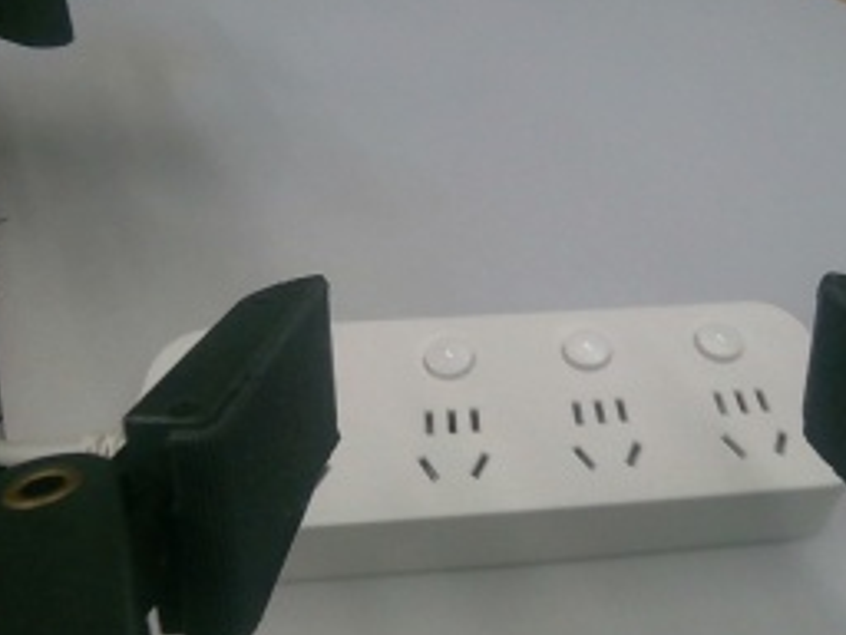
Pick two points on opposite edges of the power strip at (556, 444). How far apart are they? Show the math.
Actual size ≈ 7.4 cm
Endpoints: (549, 311), (563, 555)
Size in pixels = sqrt((563 - 549)^2 + (555 - 311)^2) = 244 px
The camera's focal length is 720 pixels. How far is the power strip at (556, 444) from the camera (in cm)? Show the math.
Depth = focal length * actual size / size in pixels = 720 * 7.4 / 244 = 21.8 cm
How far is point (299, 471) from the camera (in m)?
0.08
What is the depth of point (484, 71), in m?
0.40
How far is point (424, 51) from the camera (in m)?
0.41
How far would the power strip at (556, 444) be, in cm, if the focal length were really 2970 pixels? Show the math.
Depth = focal length * actual size / size in pixels = 2970 * 7.4 / 244 = 90.1 cm
